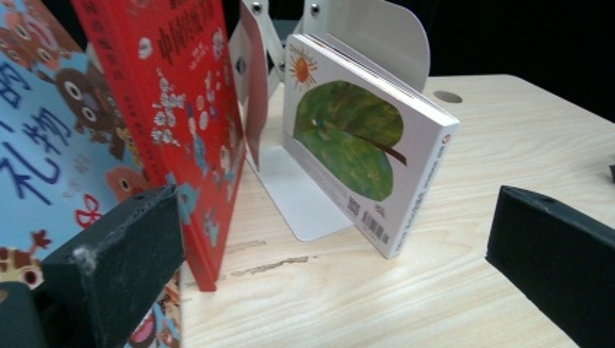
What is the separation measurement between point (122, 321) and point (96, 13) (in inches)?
4.15

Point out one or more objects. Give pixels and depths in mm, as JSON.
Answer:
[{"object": "red book", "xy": [174, 123], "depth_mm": 162}, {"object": "white bookend", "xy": [305, 196], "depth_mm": 308}, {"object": "blue picture book", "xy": [35, 145], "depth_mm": 147}, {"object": "leaf-covered book", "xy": [354, 145], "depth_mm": 254}]

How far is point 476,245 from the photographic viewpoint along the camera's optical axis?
0.28 metres

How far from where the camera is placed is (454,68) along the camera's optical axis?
1697 mm

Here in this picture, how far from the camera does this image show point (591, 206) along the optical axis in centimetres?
34.7

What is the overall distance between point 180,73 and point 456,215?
0.904ft

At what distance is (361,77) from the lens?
22.3cm

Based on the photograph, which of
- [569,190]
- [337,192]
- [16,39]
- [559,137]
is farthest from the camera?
[559,137]

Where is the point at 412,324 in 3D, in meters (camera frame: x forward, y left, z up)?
(0.220, -0.074, -0.105)

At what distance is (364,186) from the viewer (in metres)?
0.26

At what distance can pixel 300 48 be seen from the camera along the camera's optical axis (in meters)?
0.28

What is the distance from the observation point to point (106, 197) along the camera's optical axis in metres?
0.18

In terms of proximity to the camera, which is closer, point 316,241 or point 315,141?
point 316,241

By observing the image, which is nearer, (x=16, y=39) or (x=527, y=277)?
(x=527, y=277)

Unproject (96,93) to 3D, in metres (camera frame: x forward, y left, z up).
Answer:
(0.221, 0.149, 0.057)

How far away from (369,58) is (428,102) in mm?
70

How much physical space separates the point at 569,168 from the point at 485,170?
125mm

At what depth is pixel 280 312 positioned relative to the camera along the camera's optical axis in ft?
0.71
